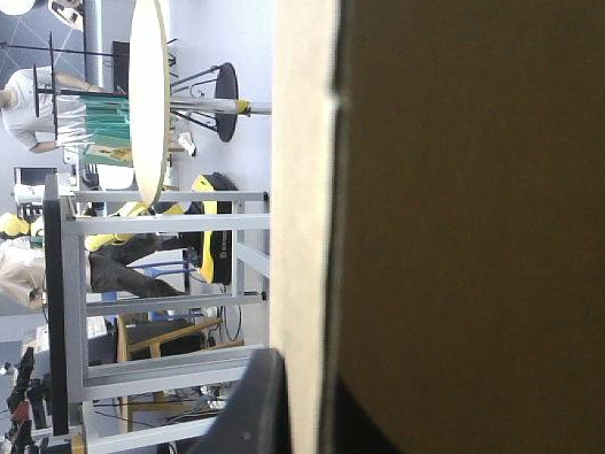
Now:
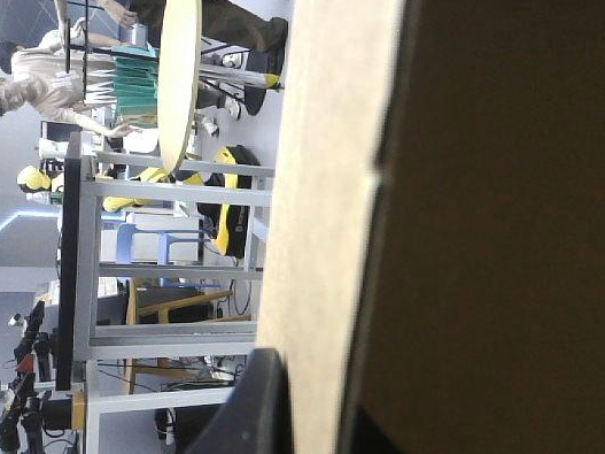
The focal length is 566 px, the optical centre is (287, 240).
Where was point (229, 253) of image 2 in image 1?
[215, 280]
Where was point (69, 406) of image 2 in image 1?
[68, 450]
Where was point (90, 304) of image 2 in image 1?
[80, 345]
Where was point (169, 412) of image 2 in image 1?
[170, 446]
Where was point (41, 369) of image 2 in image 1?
[36, 416]
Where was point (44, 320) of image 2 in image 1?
[35, 366]
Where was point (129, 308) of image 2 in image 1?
[119, 346]
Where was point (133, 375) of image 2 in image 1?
[130, 413]
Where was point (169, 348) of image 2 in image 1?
[165, 381]
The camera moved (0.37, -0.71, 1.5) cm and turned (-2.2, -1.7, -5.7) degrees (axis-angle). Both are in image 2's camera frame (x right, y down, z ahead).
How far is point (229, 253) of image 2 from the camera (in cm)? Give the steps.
Same point in image 1: (215, 280)
Lens distortion: small
Corrected for the turn = (215, 280) rotated by (2.2, 1.7, 5.7) degrees = (230, 252)
Shift in x = 230 - 229 = 1 px, too small to triangulate
Depth by eye ~ 369.3 cm
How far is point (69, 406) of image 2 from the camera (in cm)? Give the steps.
Same point in image 1: (68, 450)
Lens distortion: small
Corrected for the turn = (68, 450) rotated by (2.2, 1.7, 5.7) degrees = (72, 402)
Shift in y = 402 - 406 = -4 px, too small to triangulate
Depth by eye ~ 210.2 cm
